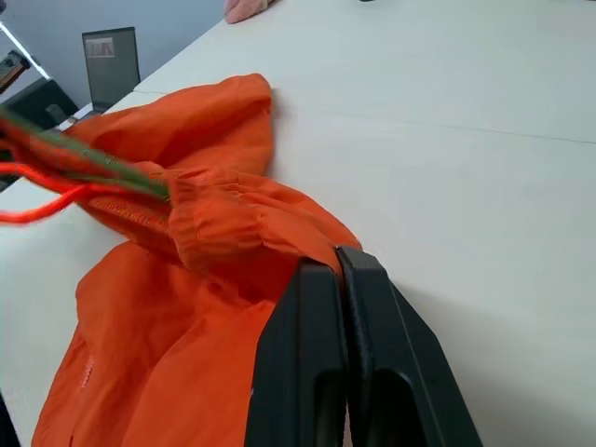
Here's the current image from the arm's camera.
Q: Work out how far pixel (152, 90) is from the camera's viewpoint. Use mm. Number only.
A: 608
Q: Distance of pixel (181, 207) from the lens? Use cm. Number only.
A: 11.2
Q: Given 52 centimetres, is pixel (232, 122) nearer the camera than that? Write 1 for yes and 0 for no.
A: 1
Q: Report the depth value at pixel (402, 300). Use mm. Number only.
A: 71
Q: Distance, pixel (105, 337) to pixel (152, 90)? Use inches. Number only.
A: 20.3
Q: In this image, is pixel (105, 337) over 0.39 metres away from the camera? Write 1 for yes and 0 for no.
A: 0
